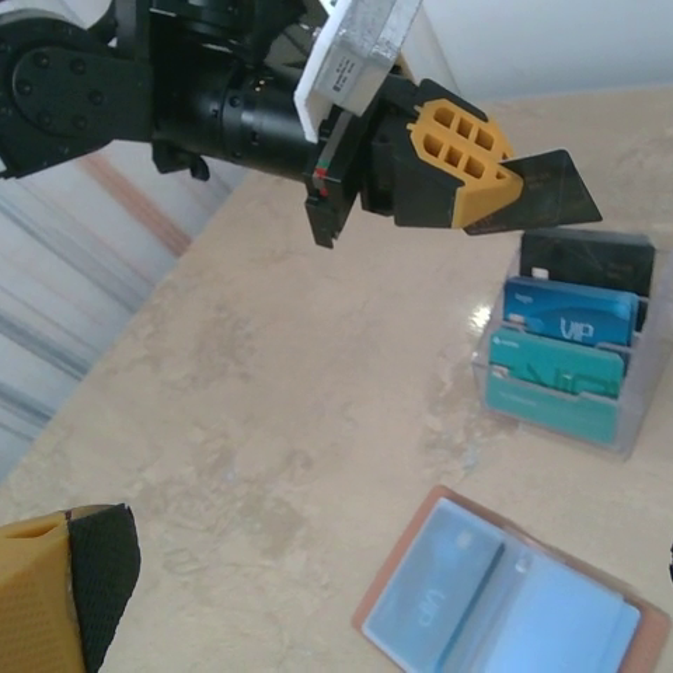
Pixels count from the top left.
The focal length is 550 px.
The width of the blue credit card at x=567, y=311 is 1.4 in.
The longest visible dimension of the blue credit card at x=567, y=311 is 3.5 in.
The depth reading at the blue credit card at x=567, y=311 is 14.0 in.
